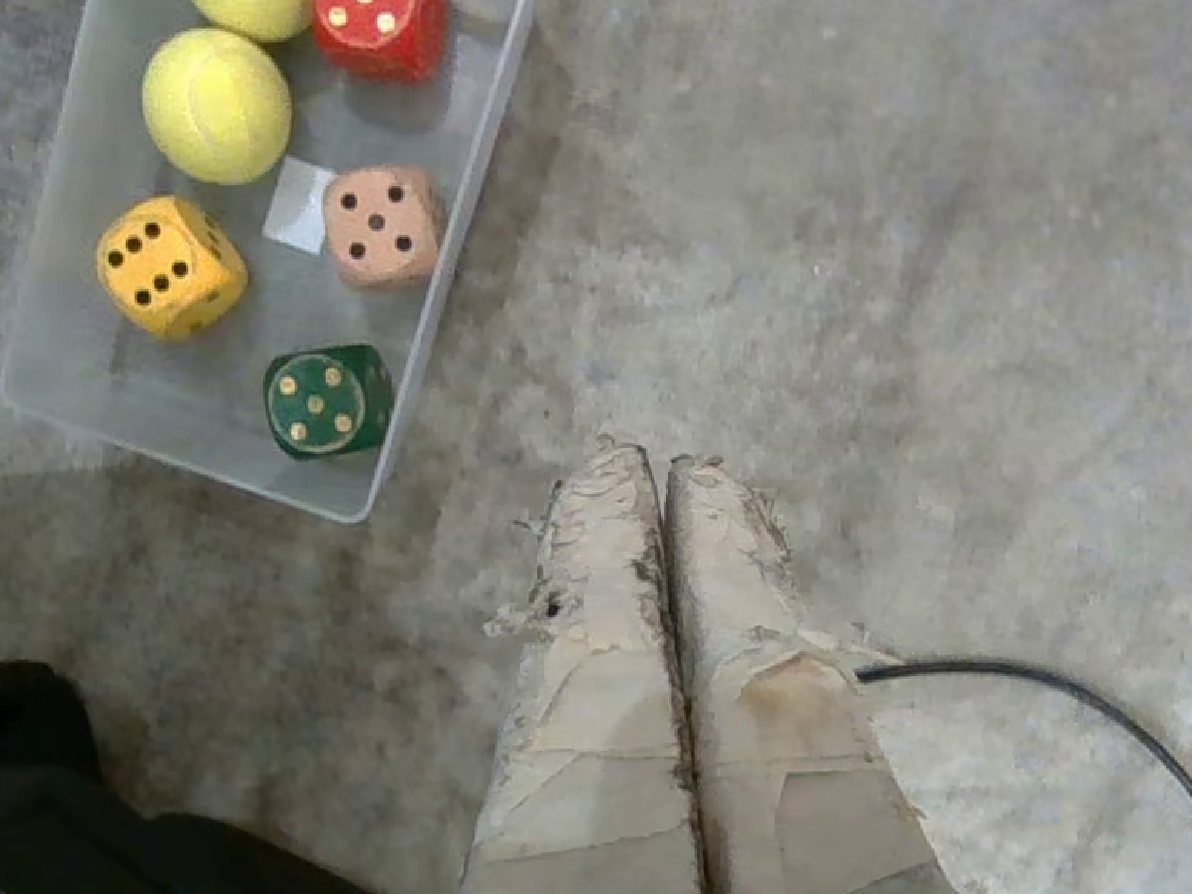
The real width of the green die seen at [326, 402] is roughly 60 mm.
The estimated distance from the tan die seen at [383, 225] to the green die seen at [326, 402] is 86 mm.
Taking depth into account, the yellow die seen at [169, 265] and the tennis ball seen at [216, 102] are 76 mm apart.
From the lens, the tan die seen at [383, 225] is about 457 mm away.
